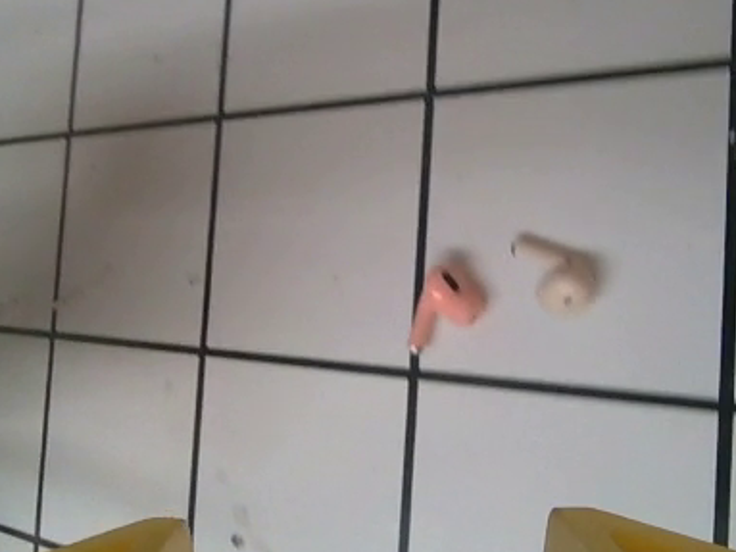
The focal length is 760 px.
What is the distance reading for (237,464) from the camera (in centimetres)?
30.5

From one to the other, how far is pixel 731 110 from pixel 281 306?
17.1 cm

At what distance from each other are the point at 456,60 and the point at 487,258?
0.235 feet

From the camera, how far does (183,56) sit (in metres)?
0.338

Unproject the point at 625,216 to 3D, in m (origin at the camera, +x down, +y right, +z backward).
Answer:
(-0.018, 0.079, -0.236)

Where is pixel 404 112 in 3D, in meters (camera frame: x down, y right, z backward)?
(-0.060, 0.013, -0.278)

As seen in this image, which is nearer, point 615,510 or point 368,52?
point 615,510

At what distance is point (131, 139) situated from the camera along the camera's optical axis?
35.1 centimetres

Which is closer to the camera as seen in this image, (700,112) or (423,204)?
(700,112)

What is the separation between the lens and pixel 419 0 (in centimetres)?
27.8

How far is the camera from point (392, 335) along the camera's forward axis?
27.4cm

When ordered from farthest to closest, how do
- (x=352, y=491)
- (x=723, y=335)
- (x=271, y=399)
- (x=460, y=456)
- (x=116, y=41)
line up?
1. (x=116, y=41)
2. (x=271, y=399)
3. (x=352, y=491)
4. (x=460, y=456)
5. (x=723, y=335)

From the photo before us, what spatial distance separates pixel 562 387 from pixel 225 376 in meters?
0.139

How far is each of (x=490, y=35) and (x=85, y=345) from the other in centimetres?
23.1

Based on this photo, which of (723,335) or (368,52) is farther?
(368,52)

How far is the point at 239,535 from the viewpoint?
0.990 ft

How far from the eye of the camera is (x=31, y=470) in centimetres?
36.9

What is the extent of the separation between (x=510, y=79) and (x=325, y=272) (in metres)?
0.097

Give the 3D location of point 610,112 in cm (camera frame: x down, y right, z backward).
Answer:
(-5.2, 7.6, -24.0)

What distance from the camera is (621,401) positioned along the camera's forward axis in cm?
23.2

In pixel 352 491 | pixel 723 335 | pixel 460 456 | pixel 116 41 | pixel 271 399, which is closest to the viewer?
pixel 723 335

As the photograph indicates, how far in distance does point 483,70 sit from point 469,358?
99mm

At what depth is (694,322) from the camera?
223 mm
